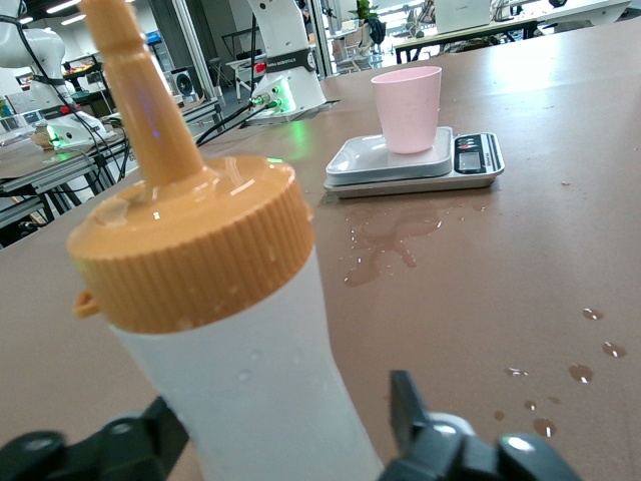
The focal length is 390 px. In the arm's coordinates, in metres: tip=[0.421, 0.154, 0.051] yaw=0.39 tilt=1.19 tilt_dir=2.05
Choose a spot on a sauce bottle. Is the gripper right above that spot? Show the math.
Sauce bottle: at (250, 381)
Spot straight below the gripper: (328, 464)
Error right in the picture ≈ 0.008 m, after correcting for the viewing angle (in raw pixels, the point is left of the landing spot)
Error up in the picture ≈ -0.052 m, after correcting for the viewing angle (in raw pixels, the point is above the landing spot)
Picture right, in the arm's axes = (cos(yaw), sin(yaw)) = (cos(0.39), sin(0.39)) = (0.925, 0.380)
Picture up, in the arm's axes = (-sin(yaw), cos(yaw)) = (-0.380, 0.925)
Move = error right * picture right + error up * picture up = 0.008 * (0.925, 0.380) + (-0.052) * (-0.380, 0.925) = (0.027, -0.045) m
New position = tip + move = (0.421, 0.154) + (0.027, -0.045) = (0.448, 0.109) m
Length of the move = sqrt(0.027^2 + (-0.045)^2) = 0.052 m
Lined up (within 0.02 m)? 0.052 >= 0.02, so no
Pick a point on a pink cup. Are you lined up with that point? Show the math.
Pink cup: at (406, 107)
Spot straight below the gripper: (328, 464)
Error right in the picture ≈ 0.115 m
Error up in the picture ≈ 0.322 m
Picture right, in the arm's axes = (cos(yaw), sin(yaw)) = (cos(0.39), sin(0.39)) = (0.925, 0.380)
Picture up, in the arm's axes = (-sin(yaw), cos(yaw)) = (-0.380, 0.925)
Move = error right * picture right + error up * picture up = 0.115 * (0.925, 0.380) + 0.322 * (-0.380, 0.925) = (-0.016, 0.342) m
New position = tip + move = (0.421, 0.154) + (-0.016, 0.342) = (0.405, 0.496) m
Length of the move = sqrt((-0.016)^2 + 0.342^2) = 0.342 m
Lined up (within 0.02 m)? 0.342 >= 0.02, so no
